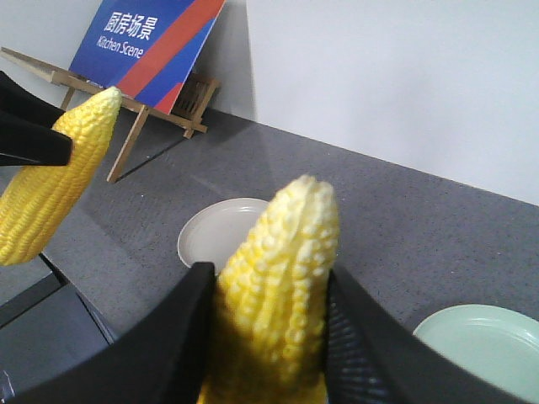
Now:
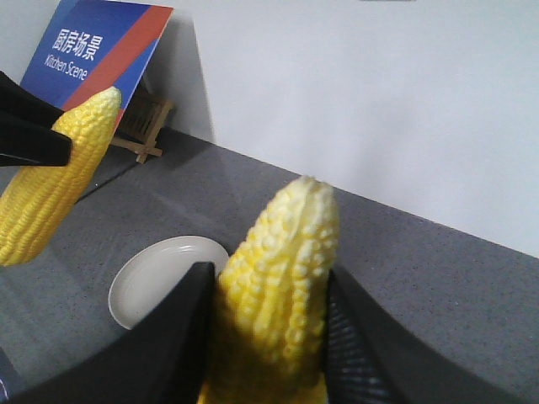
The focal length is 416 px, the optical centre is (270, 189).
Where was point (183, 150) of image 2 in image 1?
[226, 126]
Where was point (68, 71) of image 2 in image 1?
[123, 51]
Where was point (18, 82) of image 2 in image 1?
[69, 62]
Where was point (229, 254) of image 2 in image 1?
hidden
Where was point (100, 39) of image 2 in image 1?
[155, 20]
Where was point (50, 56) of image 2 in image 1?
[103, 38]
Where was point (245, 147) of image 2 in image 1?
[287, 123]
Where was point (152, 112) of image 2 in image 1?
[199, 91]
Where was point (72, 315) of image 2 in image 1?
[145, 262]
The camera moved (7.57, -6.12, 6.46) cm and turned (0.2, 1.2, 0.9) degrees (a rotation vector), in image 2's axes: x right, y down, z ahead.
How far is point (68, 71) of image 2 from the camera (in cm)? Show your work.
In image 1: (123, 51)
Lens distortion: small
With the camera's turn undone = (123, 51) rotated by (-0.2, -1.2, -0.9) degrees = (111, 54)
Disparity in x = 111 − 68 = 43 px
Pixels from centre = 111 − 270 = -159 px
Depth = (focal length × move right − pixels from centre × move ahead) / disparity = (416 × 7.57 − (-159) × 6.46) / 43 = (3149.12 − (-1027.14)) / 43 = 4176.26 / 43 = 97.1 cm
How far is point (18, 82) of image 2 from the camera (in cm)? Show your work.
In image 1: (69, 62)
Lens distortion: small
With the camera's turn undone = (69, 62) rotated by (-0.2, -1.2, -0.9) degrees = (56, 66)
Disparity in x = 56 − 18 = 38 px
Pixels from centre = 56 − 270 = -214 px
Depth = (focal length × move right − pixels from centre × move ahead) / disparity = (416 × 7.57 − (-214) × 6.46) / 38 = (3149.12 − (-1382.44)) / 38 = 4531.56 / 38 = 119.3 cm
